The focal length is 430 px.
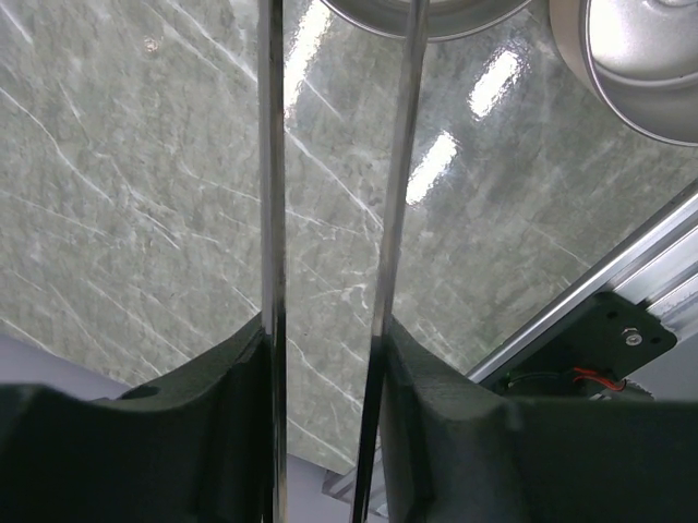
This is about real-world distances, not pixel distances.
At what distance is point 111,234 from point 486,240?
0.274 meters

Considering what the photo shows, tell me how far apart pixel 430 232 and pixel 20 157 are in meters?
0.287

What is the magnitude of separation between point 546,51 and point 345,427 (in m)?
0.362

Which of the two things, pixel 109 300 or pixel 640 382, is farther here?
pixel 109 300

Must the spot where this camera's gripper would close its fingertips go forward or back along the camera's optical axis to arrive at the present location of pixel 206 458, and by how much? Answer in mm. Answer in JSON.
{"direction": "back", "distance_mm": 83}

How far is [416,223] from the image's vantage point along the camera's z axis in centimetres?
27.8

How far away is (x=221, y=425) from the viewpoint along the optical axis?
0.075m

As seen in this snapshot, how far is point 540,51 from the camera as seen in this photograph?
0.687ft

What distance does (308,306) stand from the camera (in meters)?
0.336

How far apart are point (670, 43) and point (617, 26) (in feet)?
0.083

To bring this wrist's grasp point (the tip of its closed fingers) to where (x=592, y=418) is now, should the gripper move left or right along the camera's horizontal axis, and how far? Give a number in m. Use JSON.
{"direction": "right", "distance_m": 0.025}

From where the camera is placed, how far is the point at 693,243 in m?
0.256

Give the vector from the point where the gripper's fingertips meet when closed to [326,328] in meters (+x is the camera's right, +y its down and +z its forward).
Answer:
(-0.011, 0.035, 0.198)

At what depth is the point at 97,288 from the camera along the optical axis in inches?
14.21

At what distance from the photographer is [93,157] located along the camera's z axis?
0.932 feet

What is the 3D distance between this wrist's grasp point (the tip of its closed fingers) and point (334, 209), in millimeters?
142

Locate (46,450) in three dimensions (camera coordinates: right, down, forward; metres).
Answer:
(-0.026, 0.016, 0.037)

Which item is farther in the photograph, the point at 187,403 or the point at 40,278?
the point at 40,278

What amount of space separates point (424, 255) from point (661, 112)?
14.9 centimetres

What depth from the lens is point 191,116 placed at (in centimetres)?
25.7

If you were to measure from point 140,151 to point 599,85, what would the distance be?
10.16 inches

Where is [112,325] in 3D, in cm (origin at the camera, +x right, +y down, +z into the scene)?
(-21.4, 5.6, 38.7)

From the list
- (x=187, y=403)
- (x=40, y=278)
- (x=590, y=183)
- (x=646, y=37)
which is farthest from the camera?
(x=40, y=278)

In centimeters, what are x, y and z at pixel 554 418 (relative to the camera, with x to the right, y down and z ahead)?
(1.6, 1.2, 3.3)

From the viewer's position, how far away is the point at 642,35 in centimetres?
19.5

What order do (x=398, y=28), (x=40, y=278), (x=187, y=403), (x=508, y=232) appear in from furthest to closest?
(x=40, y=278), (x=508, y=232), (x=398, y=28), (x=187, y=403)

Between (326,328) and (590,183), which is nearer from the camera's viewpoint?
(590,183)
